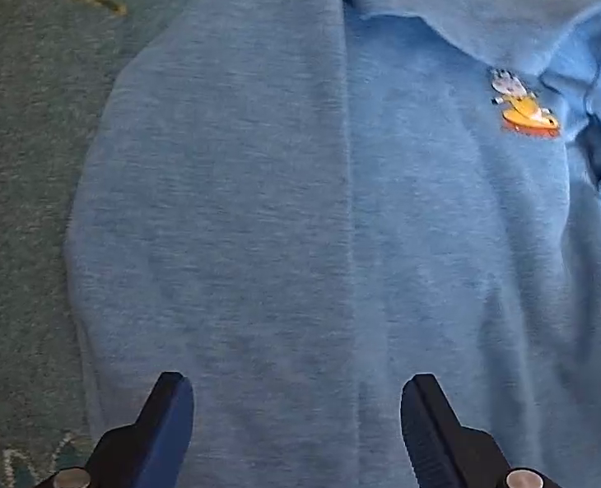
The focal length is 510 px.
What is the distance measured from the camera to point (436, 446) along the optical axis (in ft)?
0.288

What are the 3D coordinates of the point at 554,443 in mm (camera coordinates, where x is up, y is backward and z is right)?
(-116, -253, 149)

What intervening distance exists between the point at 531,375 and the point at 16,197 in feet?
0.911

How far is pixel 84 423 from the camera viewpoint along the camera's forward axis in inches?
6.92

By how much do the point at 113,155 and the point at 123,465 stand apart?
156 mm

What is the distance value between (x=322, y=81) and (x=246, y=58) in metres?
0.038

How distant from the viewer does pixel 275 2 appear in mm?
239

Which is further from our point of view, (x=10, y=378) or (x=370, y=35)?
(x=370, y=35)

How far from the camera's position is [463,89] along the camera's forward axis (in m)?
0.292

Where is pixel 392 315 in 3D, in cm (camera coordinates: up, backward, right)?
(-3.4, -23.5, 4.3)

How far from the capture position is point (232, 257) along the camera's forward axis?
0.207 meters

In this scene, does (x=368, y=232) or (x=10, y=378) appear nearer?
(x=10, y=378)

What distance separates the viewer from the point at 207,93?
22.2 cm

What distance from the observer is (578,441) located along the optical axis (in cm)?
25.4

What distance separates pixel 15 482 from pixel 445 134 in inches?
10.82

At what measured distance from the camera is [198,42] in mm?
229

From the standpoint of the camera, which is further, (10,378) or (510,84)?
(510,84)

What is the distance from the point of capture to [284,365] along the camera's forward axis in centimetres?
20.1

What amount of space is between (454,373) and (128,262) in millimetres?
164

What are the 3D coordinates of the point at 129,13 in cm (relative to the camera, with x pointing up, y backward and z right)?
(11.5, -22.4, -8.5)

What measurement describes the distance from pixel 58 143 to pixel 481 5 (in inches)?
10.27
